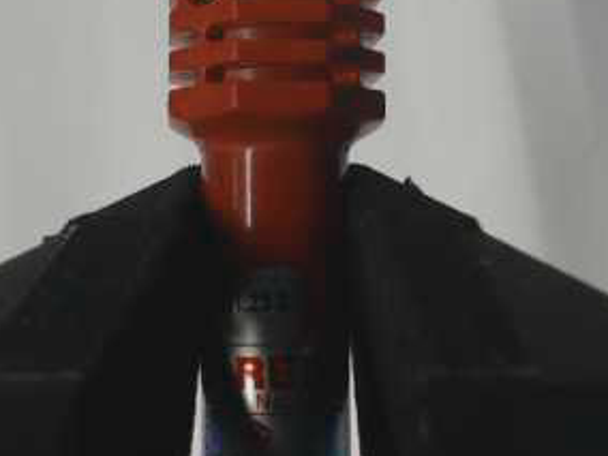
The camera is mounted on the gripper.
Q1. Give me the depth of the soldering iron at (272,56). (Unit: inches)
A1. 5.7 inches.

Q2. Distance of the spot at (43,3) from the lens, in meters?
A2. 0.228 meters.

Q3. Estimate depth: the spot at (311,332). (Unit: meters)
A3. 0.147 meters.

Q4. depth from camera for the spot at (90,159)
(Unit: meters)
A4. 0.229 meters.

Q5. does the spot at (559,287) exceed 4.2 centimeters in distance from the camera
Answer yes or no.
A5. Yes.

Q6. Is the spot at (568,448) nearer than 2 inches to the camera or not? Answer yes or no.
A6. No.

